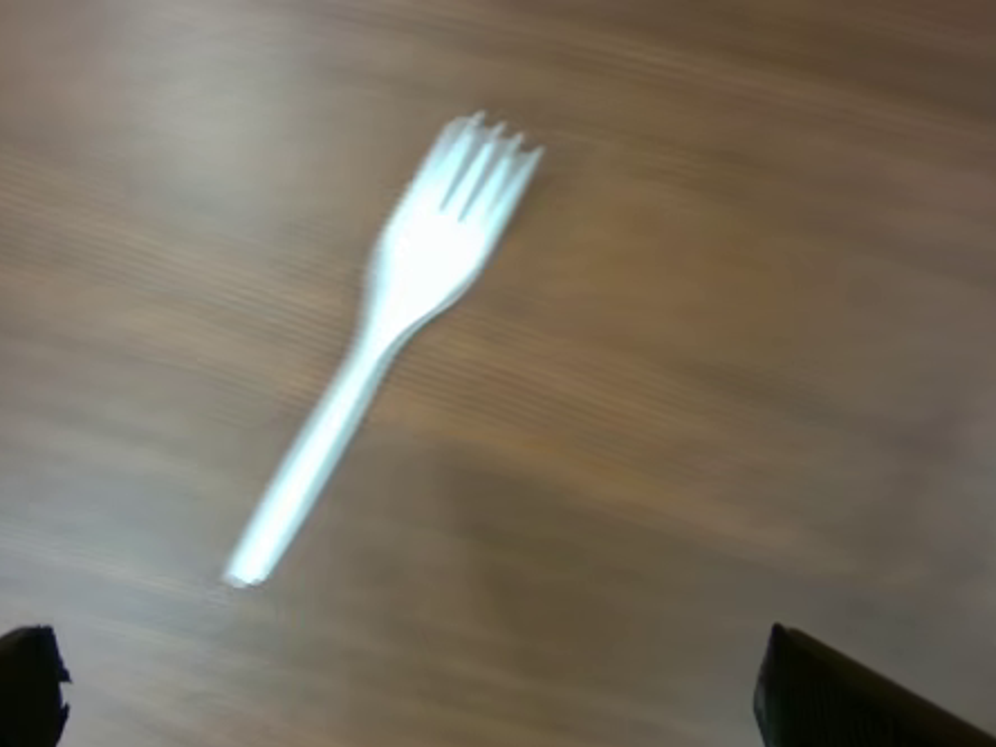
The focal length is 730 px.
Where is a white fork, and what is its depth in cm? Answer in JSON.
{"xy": [454, 209], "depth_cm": 22.2}
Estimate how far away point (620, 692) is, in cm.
25.6
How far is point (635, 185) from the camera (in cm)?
21.7
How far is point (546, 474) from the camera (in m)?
0.240
